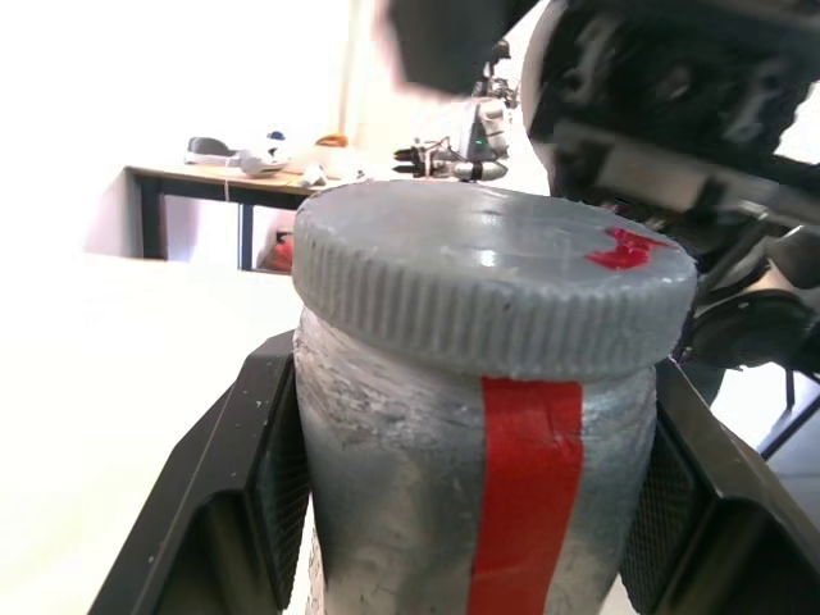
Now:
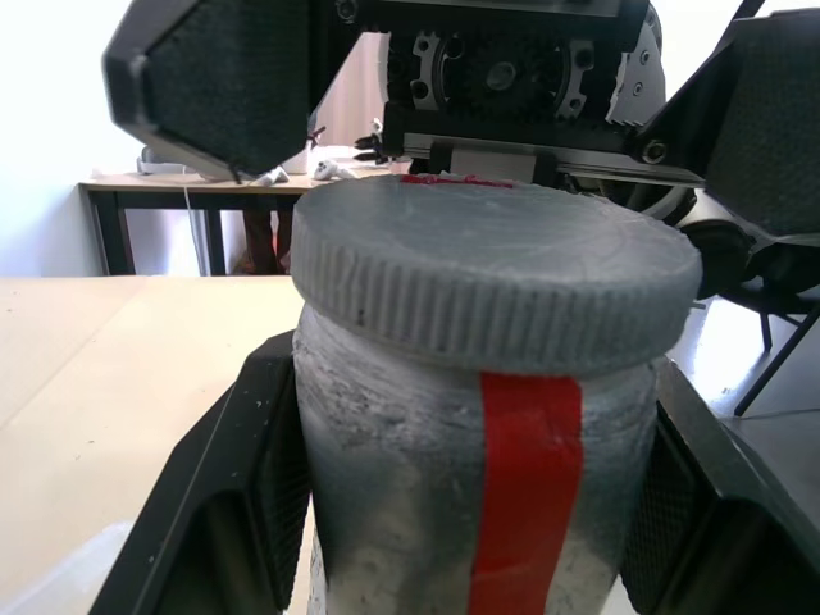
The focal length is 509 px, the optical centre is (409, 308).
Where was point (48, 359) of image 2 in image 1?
[85, 333]
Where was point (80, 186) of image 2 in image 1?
[126, 169]
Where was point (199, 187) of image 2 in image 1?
[238, 181]
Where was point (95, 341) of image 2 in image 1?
[131, 321]
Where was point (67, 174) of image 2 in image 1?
[116, 157]
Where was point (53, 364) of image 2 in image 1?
[90, 339]
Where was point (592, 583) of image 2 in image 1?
on the gripper
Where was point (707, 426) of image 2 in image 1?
on the gripper
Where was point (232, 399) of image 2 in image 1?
on the gripper
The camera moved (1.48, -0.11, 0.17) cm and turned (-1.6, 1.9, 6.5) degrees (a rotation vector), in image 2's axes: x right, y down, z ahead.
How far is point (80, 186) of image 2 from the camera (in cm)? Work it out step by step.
Same point in image 1: (126, 169)
Lens distortion: small
Corrected for the turn = (126, 169) rotated by (1.6, -1.9, -6.5) degrees = (86, 186)
Parallax in x = 86 - 80 = 6 px, too small to triangulate
Depth: about 100.4 cm
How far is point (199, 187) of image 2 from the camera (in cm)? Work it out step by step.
Same point in image 1: (238, 181)
Lens distortion: small
Corrected for the turn = (238, 181) rotated by (1.6, -1.9, -6.5) degrees = (203, 186)
Parallax in x = 203 - 199 = 4 px, too small to triangulate
Depth: about 115.0 cm
